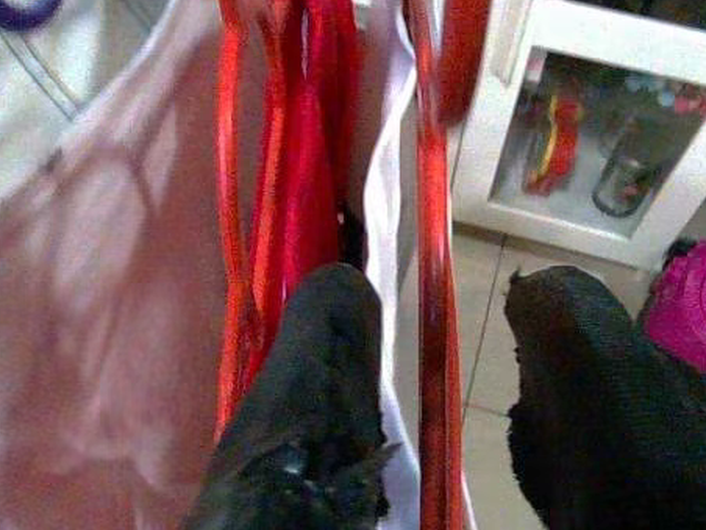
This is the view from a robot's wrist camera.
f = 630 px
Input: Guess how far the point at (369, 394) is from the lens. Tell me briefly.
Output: Somewhere near 80 mm.
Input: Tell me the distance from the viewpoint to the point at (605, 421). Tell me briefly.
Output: Depth: 65 mm.
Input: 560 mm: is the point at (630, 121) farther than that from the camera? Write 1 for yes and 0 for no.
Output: 1
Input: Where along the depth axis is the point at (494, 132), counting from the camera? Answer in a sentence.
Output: That's 834 mm.
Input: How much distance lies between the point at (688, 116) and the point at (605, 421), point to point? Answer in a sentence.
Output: They're about 829 mm apart.
